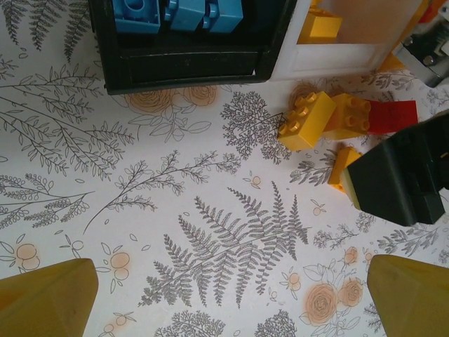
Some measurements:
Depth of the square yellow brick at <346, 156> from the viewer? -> 0.266 meters.
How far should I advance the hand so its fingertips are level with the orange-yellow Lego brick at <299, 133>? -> 0.144 meters.
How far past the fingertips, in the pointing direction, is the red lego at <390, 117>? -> 0.203 meters.
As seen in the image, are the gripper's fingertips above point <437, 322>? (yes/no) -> Yes.
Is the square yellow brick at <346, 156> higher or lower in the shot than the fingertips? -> Higher.
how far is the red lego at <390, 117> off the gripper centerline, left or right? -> 0.164 meters right.
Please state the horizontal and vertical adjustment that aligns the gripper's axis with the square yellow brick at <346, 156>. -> 0.115 meters right and 0.033 meters down.
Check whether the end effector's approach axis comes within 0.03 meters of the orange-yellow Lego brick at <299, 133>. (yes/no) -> No.
